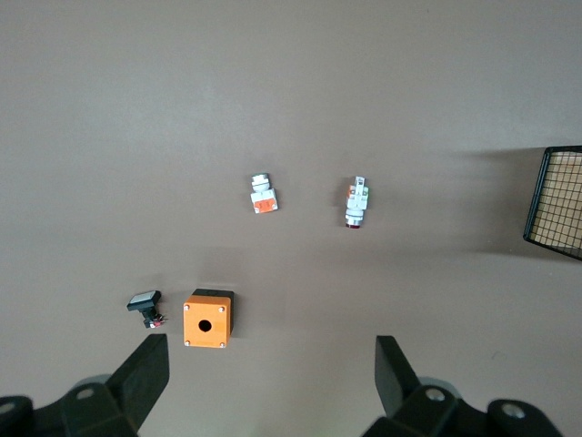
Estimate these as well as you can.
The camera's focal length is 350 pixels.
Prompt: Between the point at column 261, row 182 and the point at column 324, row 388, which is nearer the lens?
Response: the point at column 261, row 182

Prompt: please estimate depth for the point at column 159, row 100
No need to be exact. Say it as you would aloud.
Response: twenty-three inches

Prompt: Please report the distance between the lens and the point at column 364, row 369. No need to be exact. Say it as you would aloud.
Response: twenty-six inches

